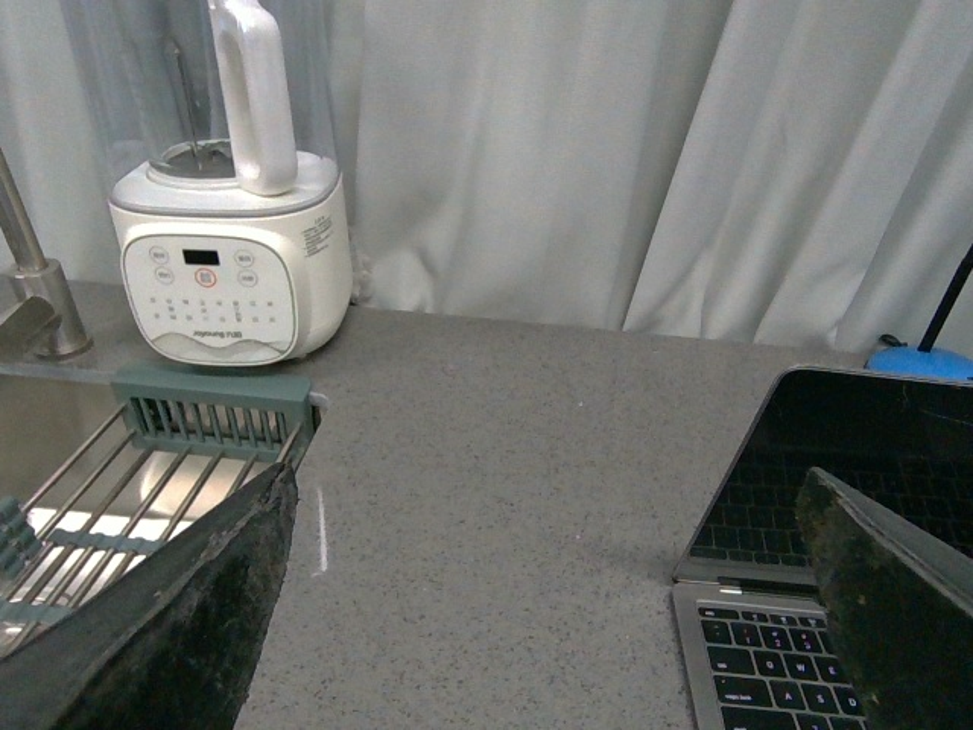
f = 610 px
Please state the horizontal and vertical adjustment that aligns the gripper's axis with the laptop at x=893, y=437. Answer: right by 19.1 cm and down by 10.9 cm
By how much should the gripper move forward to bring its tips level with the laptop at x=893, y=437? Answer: 16.2 cm
